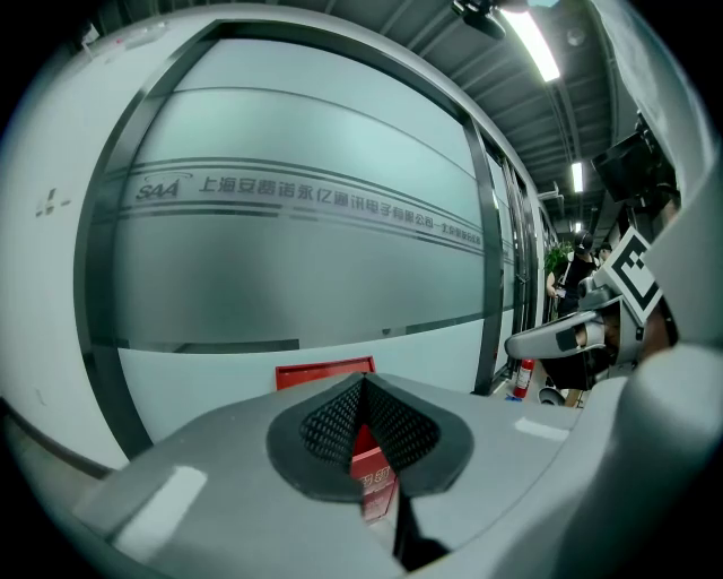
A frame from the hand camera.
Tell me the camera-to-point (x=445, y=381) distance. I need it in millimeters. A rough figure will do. 894 mm
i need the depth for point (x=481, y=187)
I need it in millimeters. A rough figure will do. 1014 mm
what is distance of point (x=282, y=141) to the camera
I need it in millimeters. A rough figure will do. 474 mm
